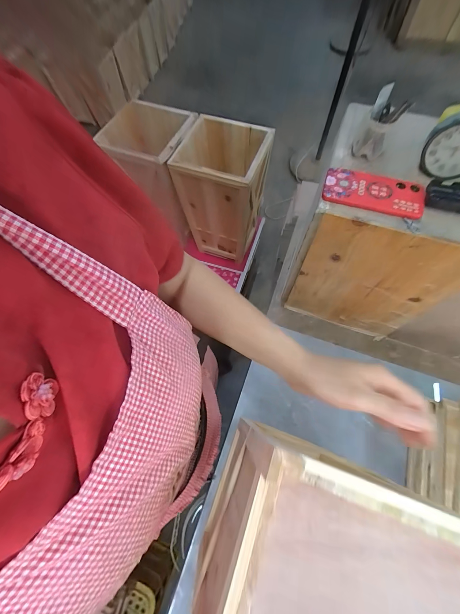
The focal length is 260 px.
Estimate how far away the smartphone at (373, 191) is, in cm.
44.8
